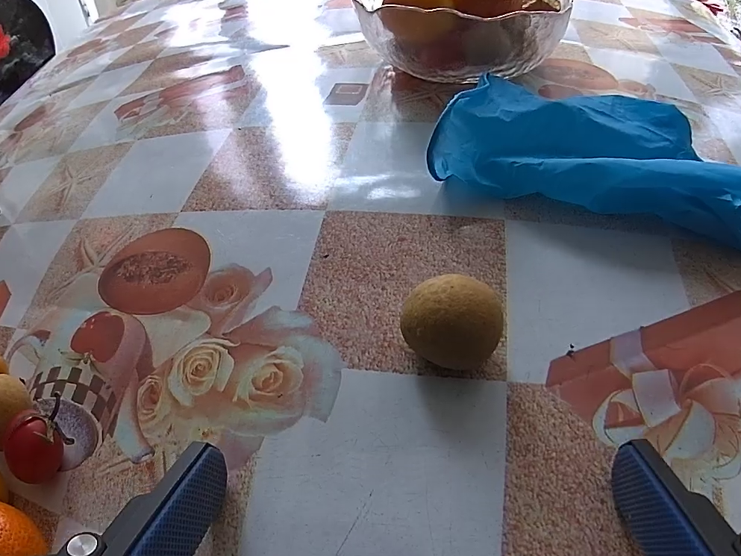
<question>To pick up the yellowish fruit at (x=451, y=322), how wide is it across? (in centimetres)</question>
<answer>3 cm.</answer>
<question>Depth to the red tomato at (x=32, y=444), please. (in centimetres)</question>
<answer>10 cm.</answer>
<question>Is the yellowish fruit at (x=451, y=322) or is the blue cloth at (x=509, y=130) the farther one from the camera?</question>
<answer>The blue cloth.</answer>
